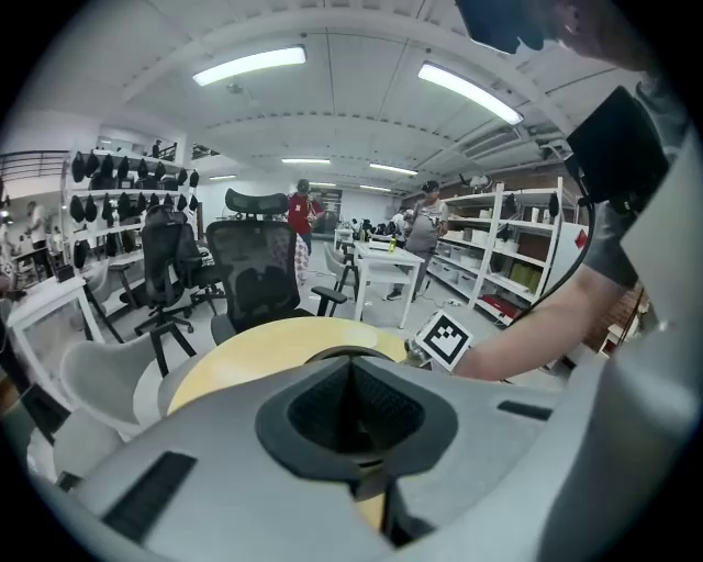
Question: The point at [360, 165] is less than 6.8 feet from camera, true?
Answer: nope

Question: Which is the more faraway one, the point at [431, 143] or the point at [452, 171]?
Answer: the point at [452, 171]

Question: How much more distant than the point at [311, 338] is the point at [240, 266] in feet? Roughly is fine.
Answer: 1 foot

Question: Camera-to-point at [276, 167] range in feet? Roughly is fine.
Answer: 15 feet

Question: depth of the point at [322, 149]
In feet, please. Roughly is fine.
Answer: 12 feet

